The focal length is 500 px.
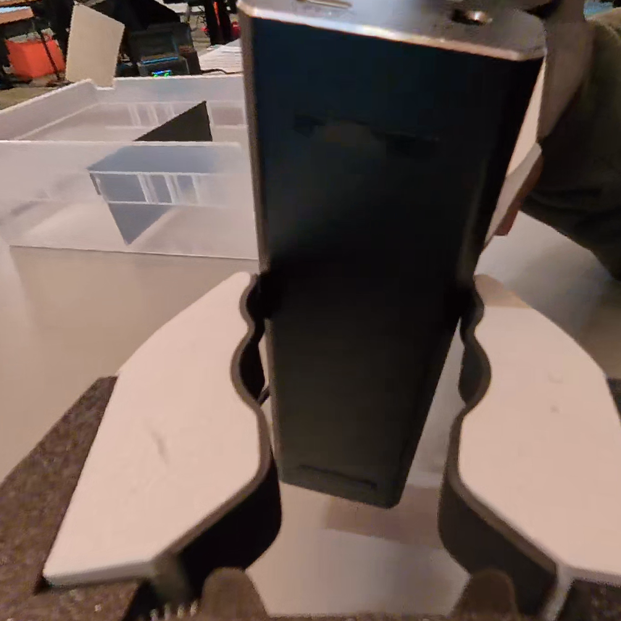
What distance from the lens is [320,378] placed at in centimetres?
13.6

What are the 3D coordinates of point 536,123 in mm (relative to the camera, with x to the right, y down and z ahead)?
(71, -57, 147)

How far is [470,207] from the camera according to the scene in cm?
9.2

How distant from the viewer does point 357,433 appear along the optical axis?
0.14 meters

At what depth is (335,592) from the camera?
0.651 ft

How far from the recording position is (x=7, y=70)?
536.3 centimetres

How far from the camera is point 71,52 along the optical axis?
319.2 centimetres

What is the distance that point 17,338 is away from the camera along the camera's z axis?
37.7cm

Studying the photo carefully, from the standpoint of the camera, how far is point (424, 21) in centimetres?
7.9

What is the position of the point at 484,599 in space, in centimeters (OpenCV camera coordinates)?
(2.0, 3.3, 5.5)

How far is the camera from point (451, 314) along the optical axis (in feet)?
0.37

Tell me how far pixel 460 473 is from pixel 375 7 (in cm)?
7.6

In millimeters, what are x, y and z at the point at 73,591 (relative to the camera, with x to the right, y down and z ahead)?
(-27, 33, 62)
